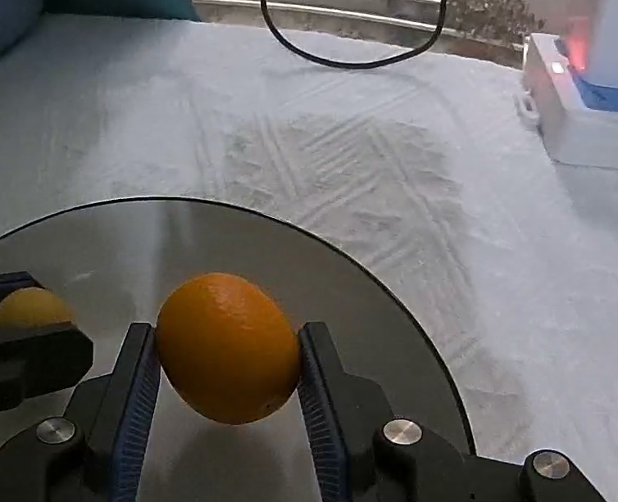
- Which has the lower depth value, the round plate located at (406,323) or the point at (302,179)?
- The round plate located at (406,323)
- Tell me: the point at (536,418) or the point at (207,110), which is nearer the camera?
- The point at (536,418)
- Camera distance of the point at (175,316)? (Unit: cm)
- Approx. 11.3 centimeters
